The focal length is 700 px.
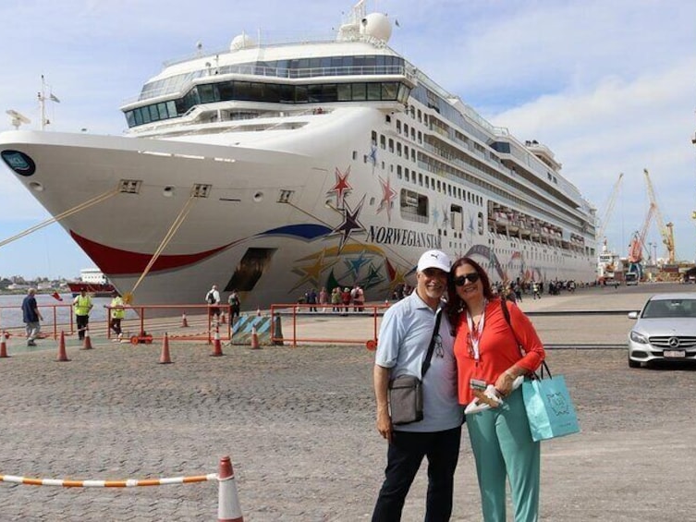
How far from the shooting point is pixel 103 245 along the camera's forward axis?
23.9 metres

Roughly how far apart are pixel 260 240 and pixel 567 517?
72.0 ft

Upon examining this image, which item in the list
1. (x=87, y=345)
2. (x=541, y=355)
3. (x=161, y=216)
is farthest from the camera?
(x=161, y=216)

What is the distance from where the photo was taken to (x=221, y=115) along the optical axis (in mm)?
31168

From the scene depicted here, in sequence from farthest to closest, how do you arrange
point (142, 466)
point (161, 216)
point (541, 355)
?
point (161, 216) → point (142, 466) → point (541, 355)

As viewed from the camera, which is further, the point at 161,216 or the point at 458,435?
the point at 161,216

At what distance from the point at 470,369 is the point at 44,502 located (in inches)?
135

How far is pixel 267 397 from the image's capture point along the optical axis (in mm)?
9672

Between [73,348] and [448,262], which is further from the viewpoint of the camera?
[73,348]

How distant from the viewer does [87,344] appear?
54.7 ft

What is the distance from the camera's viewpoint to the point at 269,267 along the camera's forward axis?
27.2m

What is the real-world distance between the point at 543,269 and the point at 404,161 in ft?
131

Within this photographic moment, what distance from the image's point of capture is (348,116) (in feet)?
100

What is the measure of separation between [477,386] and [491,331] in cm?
30

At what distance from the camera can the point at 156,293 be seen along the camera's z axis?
24.8 meters

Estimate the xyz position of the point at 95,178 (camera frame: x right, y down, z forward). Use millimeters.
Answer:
(-7966, -2598, 22085)

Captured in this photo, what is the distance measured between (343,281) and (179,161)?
1047cm

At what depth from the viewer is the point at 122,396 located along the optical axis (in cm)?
986

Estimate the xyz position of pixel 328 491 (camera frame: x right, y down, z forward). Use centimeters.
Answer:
(-15, 172, 525)

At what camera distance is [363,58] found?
33765 millimetres

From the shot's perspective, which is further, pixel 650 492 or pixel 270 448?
pixel 270 448

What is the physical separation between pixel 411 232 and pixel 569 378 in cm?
2467

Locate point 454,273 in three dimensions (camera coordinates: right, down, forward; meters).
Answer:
(0.57, 0.06, 3.79)
